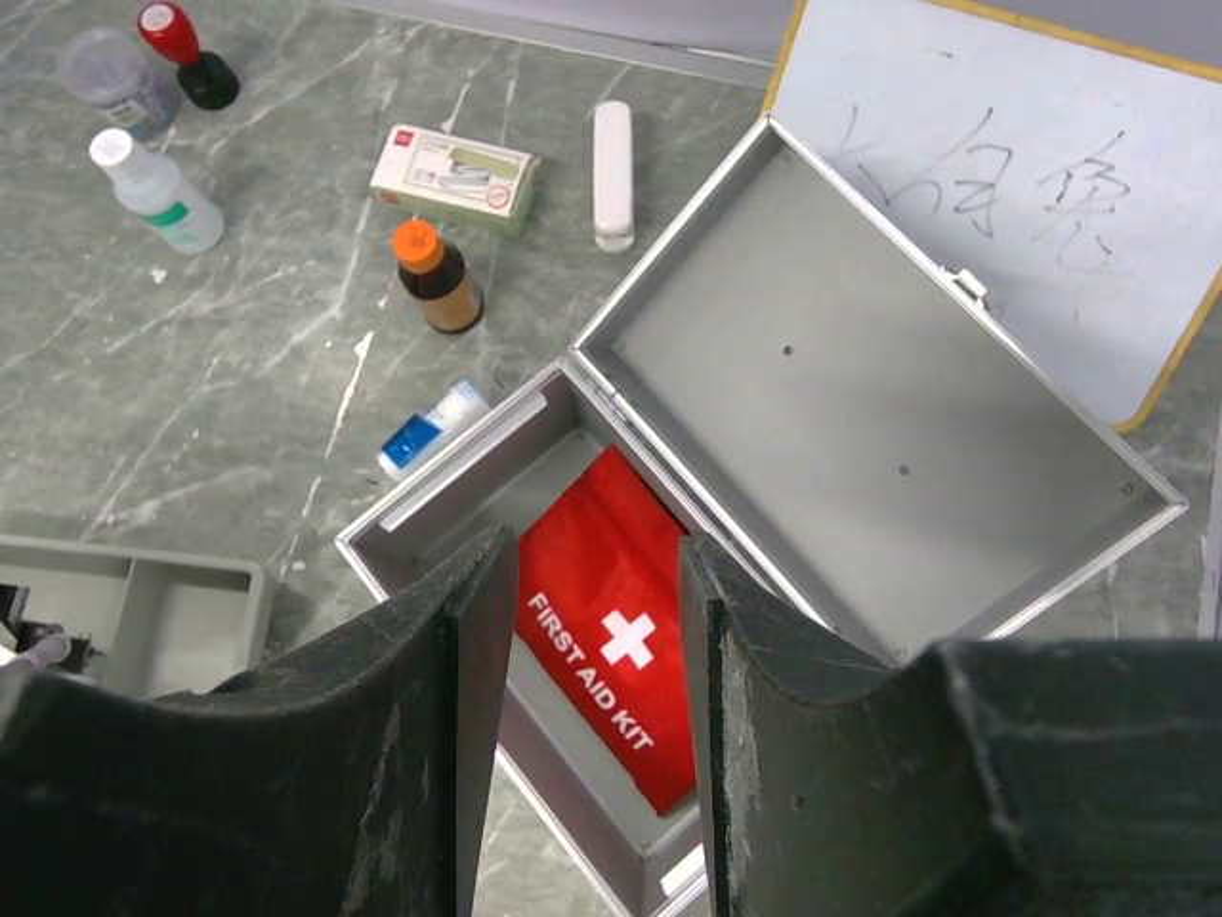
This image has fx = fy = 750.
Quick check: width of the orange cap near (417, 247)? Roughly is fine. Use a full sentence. The estimated width of the orange cap near (417, 247) is 3 centimetres.
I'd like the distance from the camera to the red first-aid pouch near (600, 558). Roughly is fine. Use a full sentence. The distance from the camera to the red first-aid pouch near (600, 558) is 45 centimetres.
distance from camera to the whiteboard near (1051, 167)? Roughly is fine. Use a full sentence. The whiteboard near (1051, 167) has a depth from the camera of 45 centimetres.
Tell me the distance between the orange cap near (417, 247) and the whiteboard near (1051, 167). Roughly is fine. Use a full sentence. Measured point to point, the orange cap near (417, 247) and the whiteboard near (1051, 167) are 39 centimetres apart.
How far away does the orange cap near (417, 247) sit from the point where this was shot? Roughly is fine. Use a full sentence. The orange cap near (417, 247) has a depth from the camera of 46 centimetres.
